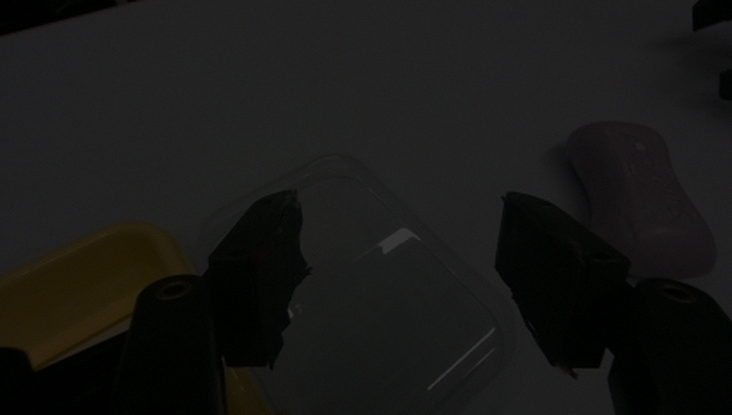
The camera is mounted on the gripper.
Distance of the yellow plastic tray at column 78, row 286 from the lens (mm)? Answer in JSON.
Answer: {"estimate_mm": 150}
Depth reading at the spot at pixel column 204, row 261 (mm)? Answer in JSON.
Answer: {"estimate_mm": 179}
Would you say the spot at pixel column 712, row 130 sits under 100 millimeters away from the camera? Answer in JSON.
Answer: {"estimate": false}
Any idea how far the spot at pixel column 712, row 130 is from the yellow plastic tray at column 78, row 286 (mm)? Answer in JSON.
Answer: {"estimate_mm": 368}
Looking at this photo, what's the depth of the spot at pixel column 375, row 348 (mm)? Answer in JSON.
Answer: {"estimate_mm": 159}
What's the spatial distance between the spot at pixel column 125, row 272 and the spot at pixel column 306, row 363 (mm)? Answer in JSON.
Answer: {"estimate_mm": 86}
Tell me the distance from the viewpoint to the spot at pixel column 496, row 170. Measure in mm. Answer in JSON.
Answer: {"estimate_mm": 220}
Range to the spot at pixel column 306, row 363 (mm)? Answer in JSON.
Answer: {"estimate_mm": 155}
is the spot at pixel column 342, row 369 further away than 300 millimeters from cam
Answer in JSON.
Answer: {"estimate": false}
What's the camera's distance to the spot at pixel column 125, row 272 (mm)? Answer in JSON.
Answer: {"estimate_mm": 157}
